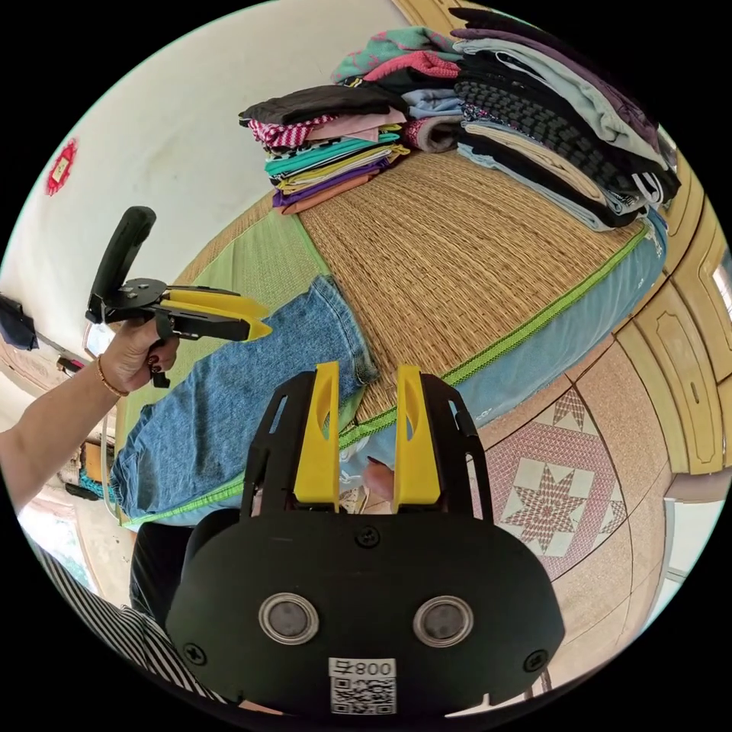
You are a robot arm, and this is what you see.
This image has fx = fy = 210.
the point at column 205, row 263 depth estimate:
26.1 inches.
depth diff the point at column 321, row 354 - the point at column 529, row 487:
-12.9 inches.
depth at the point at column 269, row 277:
16.3 inches.
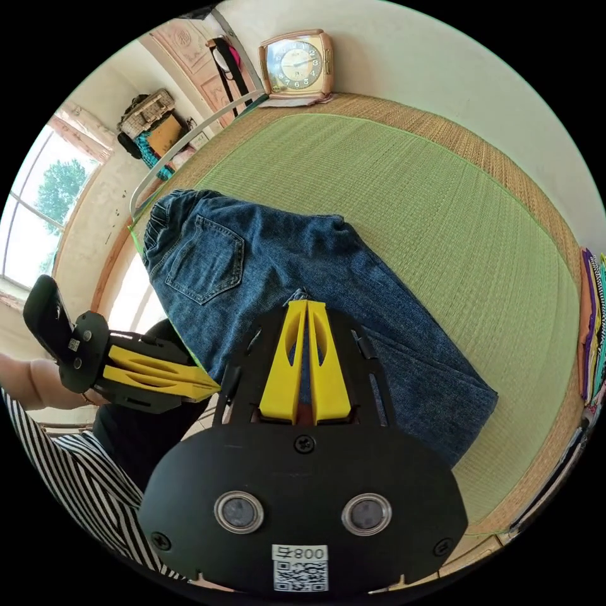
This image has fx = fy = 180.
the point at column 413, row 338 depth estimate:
8.2 inches.
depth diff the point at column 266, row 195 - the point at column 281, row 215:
2.9 inches.
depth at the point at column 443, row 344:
7.8 inches.
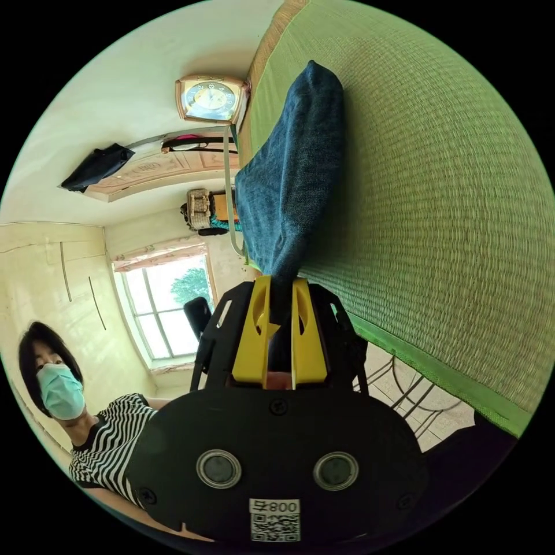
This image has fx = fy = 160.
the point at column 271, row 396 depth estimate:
1.9 inches.
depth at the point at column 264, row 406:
1.7 inches.
